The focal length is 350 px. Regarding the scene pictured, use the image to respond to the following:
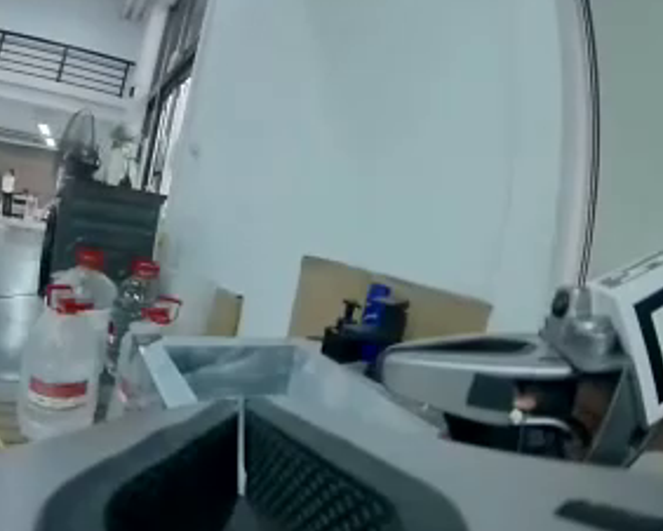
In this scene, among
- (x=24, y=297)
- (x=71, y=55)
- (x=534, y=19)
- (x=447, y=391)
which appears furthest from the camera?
(x=71, y=55)

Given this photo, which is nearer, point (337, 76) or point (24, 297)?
point (337, 76)

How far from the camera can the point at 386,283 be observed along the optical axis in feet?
2.879

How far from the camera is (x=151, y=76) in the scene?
478.3 cm

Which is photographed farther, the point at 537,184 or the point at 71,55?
the point at 71,55

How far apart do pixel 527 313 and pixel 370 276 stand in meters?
0.385

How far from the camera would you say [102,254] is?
1.265 metres

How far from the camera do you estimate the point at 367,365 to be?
31.11 inches

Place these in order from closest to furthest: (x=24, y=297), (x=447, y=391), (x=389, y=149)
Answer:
(x=447, y=391), (x=389, y=149), (x=24, y=297)

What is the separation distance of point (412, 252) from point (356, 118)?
17.83 inches

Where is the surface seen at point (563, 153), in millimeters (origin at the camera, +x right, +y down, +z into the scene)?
(440, -194, 620)

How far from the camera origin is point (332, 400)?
2.512ft

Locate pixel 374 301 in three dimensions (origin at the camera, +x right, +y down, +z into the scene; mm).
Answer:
(102, 85, 851)

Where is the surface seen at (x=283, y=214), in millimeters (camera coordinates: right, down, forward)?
(-169, -181, 1255)

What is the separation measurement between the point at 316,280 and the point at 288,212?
12.05 inches

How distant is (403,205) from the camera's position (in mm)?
880

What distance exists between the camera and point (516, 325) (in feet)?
2.123

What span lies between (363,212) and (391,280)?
0.218 metres

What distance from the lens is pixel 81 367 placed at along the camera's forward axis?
3.134ft

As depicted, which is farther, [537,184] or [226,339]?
[226,339]

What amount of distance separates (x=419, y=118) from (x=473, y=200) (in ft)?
0.867

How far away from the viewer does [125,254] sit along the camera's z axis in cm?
145.2

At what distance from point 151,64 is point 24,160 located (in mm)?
2877
